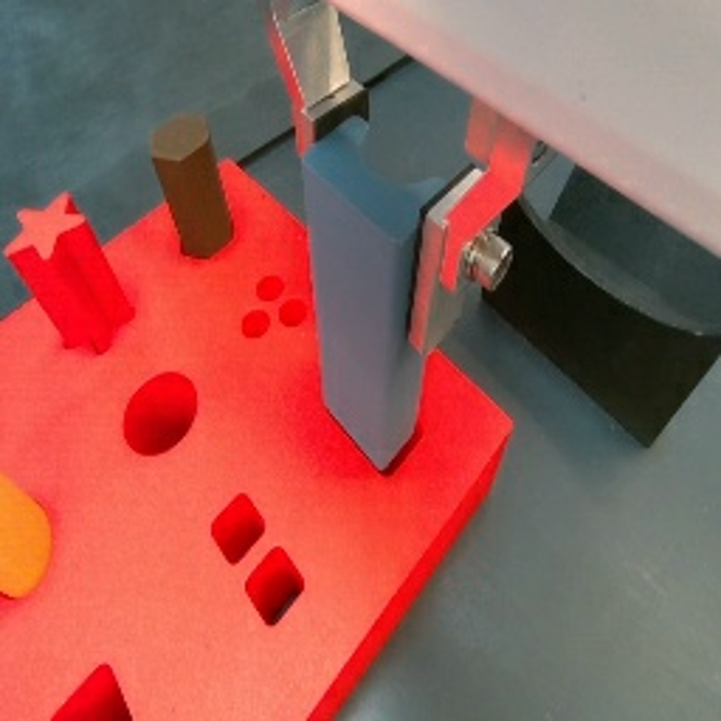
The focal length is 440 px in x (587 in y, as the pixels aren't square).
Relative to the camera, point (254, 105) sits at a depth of three hundred seventy-six millimetres.
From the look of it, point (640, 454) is two hundred forty-two millimetres from the camera.
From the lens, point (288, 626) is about one hundred sixty-five millimetres away.
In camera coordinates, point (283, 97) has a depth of three hundred eighty-five millimetres.
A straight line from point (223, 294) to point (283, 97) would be two hundred four millimetres long.
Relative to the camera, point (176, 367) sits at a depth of two hundred twenty-three millimetres.
